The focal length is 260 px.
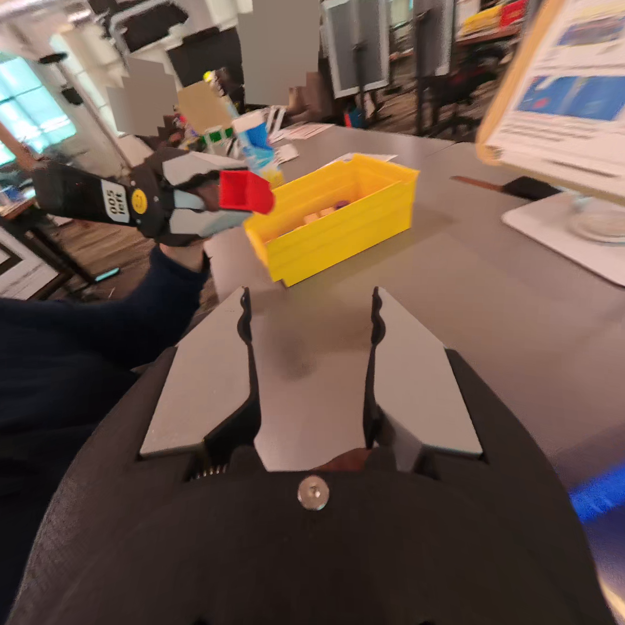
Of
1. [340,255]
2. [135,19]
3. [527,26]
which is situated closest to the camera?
[340,255]

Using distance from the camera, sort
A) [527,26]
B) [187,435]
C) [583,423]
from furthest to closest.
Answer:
[527,26]
[583,423]
[187,435]

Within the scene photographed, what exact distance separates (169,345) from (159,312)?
0.07m

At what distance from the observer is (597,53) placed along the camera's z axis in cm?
27.8

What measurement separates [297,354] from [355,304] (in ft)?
0.39

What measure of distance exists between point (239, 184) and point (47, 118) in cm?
703.6

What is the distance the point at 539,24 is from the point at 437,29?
28.87 inches

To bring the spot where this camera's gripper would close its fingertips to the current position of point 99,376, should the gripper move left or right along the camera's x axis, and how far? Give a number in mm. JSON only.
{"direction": "left", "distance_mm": 270}

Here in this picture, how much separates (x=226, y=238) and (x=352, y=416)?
588 millimetres

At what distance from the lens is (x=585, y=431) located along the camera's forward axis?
0.740 ft

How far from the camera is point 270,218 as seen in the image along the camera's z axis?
1.910 ft

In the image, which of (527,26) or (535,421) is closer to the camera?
(535,421)

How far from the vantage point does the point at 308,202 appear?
594 mm

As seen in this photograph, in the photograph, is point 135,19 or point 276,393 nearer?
point 276,393

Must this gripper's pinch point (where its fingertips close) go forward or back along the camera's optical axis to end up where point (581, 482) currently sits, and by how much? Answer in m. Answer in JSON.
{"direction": "forward", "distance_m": 0.052}

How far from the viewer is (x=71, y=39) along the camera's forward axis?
432.8 cm

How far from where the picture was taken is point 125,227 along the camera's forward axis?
370.2 cm

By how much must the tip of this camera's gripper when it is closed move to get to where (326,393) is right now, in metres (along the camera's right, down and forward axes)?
(0.017, 0.112, 0.162)

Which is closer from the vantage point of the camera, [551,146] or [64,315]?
[551,146]

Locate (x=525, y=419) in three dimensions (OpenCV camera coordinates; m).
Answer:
(0.198, 0.099, 0.243)

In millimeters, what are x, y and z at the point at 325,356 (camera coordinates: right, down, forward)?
(17, 59, 352)

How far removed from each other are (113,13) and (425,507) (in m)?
1.83

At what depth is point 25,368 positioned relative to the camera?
0.28m

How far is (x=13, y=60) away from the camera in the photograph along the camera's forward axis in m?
4.19

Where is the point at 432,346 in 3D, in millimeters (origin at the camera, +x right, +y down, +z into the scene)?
(42, 12, 92)

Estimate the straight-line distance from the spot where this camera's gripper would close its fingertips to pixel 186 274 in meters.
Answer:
0.32

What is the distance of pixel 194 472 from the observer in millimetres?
59
